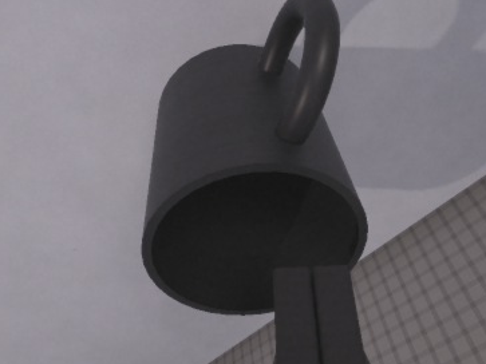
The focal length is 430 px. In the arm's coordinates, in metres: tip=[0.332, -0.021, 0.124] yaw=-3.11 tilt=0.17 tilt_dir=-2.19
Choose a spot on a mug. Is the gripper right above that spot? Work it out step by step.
Mug: pixel (243, 135)
Going straight down, the gripper lands at: (266, 109)
Gap right in the image ~ -0.014 m
Gap up in the image ~ 0.030 m (measured parallel to the ground, though from here the point appears below the landing spot)
Image right, in the arm's axes = (cos(yaw), sin(yaw)) = (cos(-3.11), sin(-3.11)) = (-1.000, -0.032)
Image up, in the arm's axes = (-sin(yaw), cos(yaw)) = (0.032, -1.000)
Move = gap right * image right + gap up * image up = -0.014 * (-1.000, -0.032) + 0.030 * (0.032, -1.000) = (0.015, -0.030) m
New position = tip + move = (0.332, -0.021) + (0.015, -0.030) = (0.347, -0.051) m
Distance to move = sqrt(0.015**2 + (-0.030)**2) = 0.034 m
Lined up (within 0.02 m)? 0.034 >= 0.02, so no
